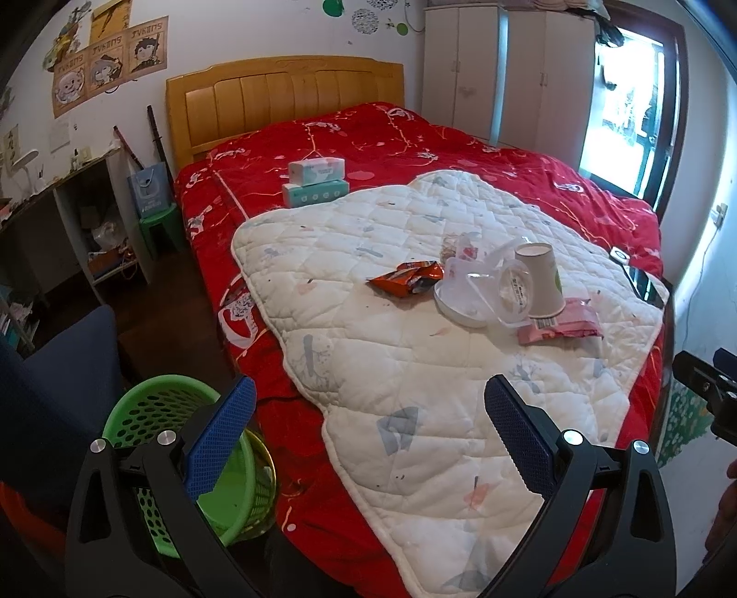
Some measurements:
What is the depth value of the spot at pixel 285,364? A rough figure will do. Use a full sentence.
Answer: Measured from the camera, the spot at pixel 285,364 is 321 millimeters away.
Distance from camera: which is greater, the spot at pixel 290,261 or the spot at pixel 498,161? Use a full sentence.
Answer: Ranking the spot at pixel 290,261 and the spot at pixel 498,161 by depth, the farther comes out as the spot at pixel 498,161.
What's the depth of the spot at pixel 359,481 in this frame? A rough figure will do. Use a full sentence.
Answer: Looking through the camera, the spot at pixel 359,481 is about 221 millimeters away.
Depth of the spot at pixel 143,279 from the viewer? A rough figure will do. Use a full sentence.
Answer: Measured from the camera, the spot at pixel 143,279 is 1255 millimeters away.
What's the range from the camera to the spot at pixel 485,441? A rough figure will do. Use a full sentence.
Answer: The camera is separated from the spot at pixel 485,441 by 225 millimeters.
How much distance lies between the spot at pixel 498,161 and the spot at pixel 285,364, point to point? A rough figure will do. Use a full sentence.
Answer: The real-world distance between the spot at pixel 498,161 and the spot at pixel 285,364 is approximately 1404 millimeters.
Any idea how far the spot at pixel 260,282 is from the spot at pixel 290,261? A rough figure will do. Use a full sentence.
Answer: The straight-line distance between the spot at pixel 260,282 and the spot at pixel 290,261 is 56 millimeters.
